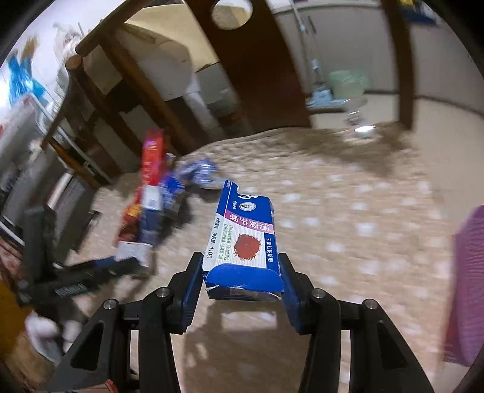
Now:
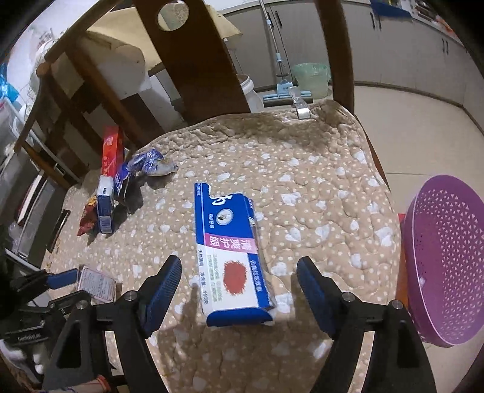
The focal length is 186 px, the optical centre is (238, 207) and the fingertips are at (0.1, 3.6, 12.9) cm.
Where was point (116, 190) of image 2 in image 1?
[164, 202]
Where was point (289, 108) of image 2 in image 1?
[351, 126]
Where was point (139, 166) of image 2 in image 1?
[190, 176]
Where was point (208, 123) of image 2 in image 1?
[268, 135]
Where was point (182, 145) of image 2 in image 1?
[238, 156]
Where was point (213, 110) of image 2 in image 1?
[273, 120]
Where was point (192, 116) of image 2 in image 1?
[250, 125]
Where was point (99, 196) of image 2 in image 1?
[145, 209]
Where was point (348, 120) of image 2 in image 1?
[413, 145]
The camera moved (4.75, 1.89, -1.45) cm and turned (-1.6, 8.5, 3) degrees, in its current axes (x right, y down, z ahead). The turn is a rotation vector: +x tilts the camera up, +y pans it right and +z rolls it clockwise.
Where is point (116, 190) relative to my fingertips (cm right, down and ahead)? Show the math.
Match in image 1: (164, 202)
Lens distortion: too large to triangulate
Depth: about 22.2 cm
Right of the camera: about -17.3 cm
Down from the camera: about -2.5 cm
From the fingertips = (right, down, depth) - fingertips = (-17.3, -2.5, 22.2) - (0.1, 3.6, 12.9) = (-17.4, -6.1, 9.3) cm
If I closed now, would that point be between the fingertips? no
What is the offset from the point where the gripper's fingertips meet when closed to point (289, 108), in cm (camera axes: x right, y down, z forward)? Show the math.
Match in image 1: (351, 126)
Lens distortion: too large to triangulate
Depth: about 25.3 cm
Right of the camera: about 8.0 cm
Down from the camera: about -15.5 cm
From the fingertips = (right, down, depth) - fingertips = (8.0, -15.5, 25.3) - (0.1, 3.6, 12.9) = (7.9, -19.1, 12.4) cm
If I closed now, would that point be between the fingertips? no
